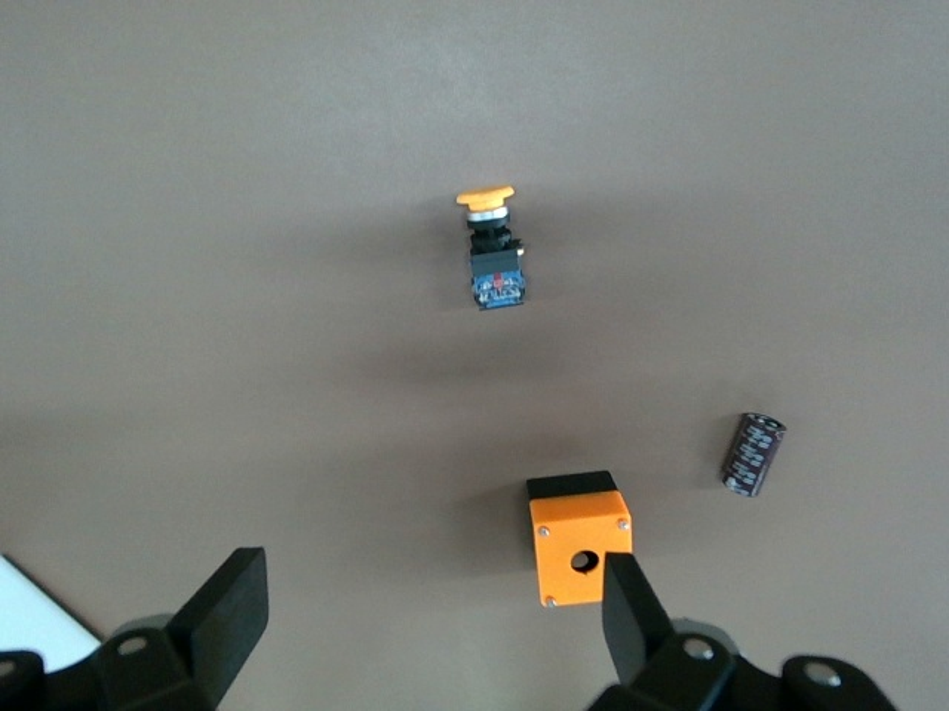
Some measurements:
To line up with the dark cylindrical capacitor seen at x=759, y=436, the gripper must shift right.
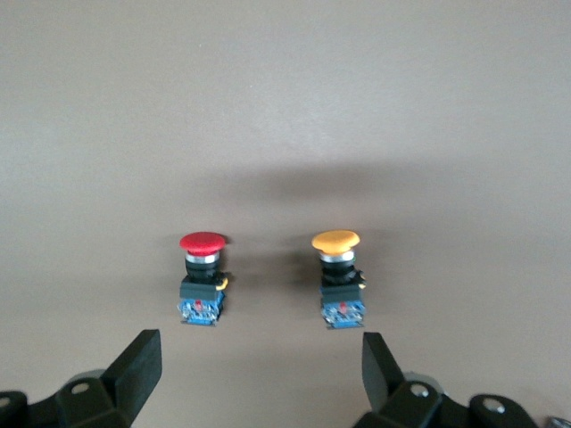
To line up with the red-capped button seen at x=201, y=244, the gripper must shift left.
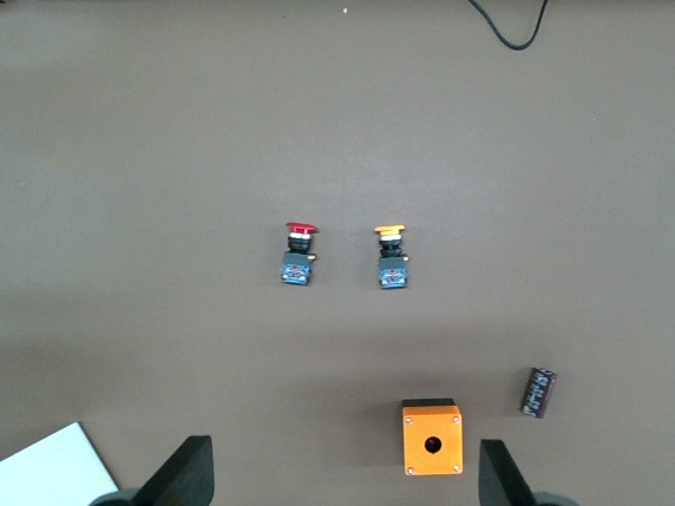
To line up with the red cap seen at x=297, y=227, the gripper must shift left.
